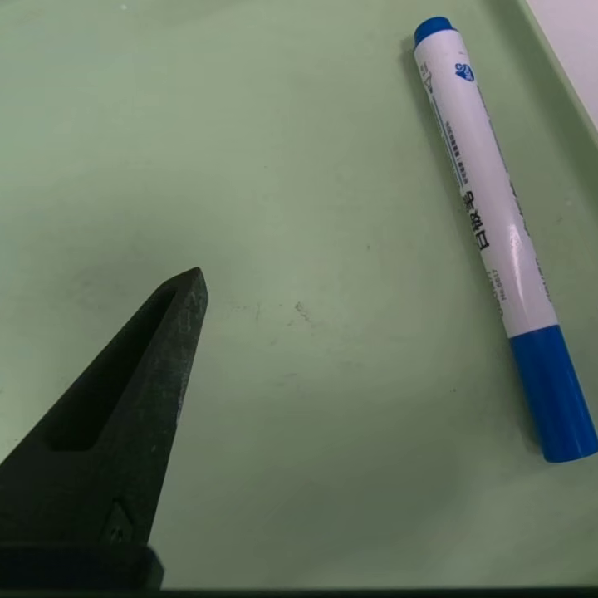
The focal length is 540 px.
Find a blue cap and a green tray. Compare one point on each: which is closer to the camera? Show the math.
Blue cap: at (555, 394), depth ≈ 15.4 cm
Green tray: at (81, 166), depth ≈ 18.0 cm
Comparison: 15.4 < 18.0
Closer: blue cap
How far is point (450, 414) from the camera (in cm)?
16.7
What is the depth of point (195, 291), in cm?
11.5
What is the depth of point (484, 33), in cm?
19.0
